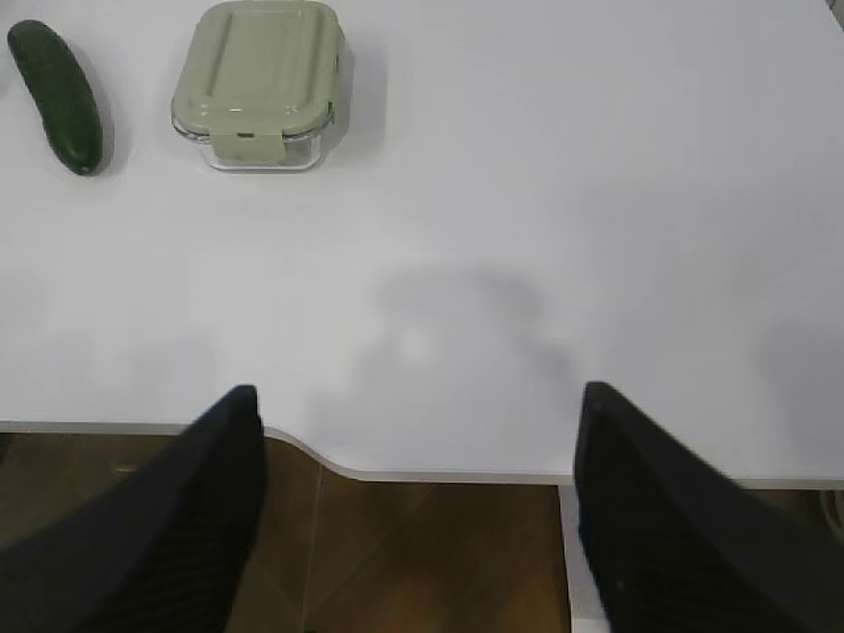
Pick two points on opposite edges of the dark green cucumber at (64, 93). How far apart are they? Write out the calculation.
Actual size ≈ 3.9 cm
Endpoints: (36, 106), (88, 84)
Size in pixels = √((88 - 36)² + (106 - 84)²) = 56 px
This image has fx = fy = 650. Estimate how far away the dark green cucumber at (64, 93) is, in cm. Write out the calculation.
Distance = focal length · actual size / size in pixels = 650 · 3.9 / 56 = 45.3 cm
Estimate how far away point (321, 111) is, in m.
0.43
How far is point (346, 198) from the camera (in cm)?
45.0
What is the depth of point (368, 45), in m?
0.54
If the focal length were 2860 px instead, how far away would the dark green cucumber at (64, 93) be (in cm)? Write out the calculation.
Distance = focal length · actual size / size in pixels = 2860 · 3.9 / 56 = 199.2 cm
